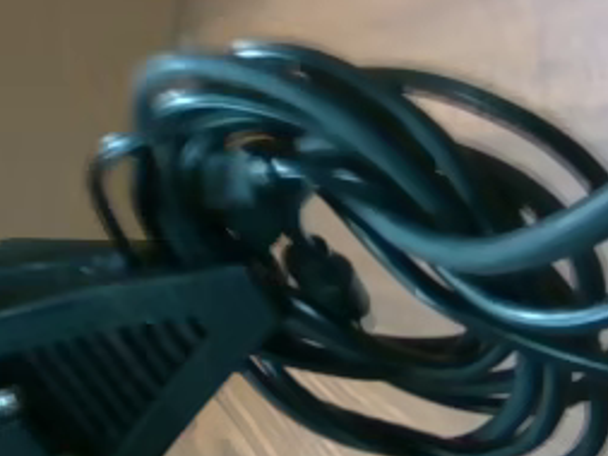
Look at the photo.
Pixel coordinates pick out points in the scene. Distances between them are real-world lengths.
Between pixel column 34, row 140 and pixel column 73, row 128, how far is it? 1.7in
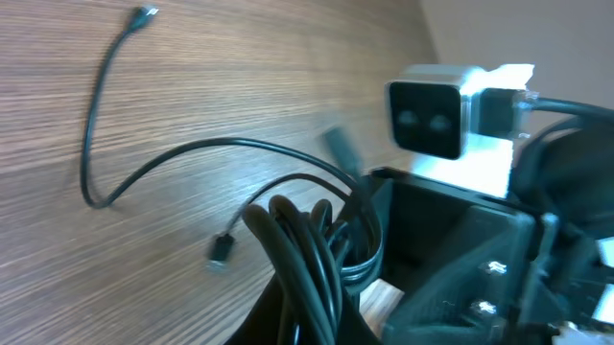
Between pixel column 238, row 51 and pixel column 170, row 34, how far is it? 2.7in
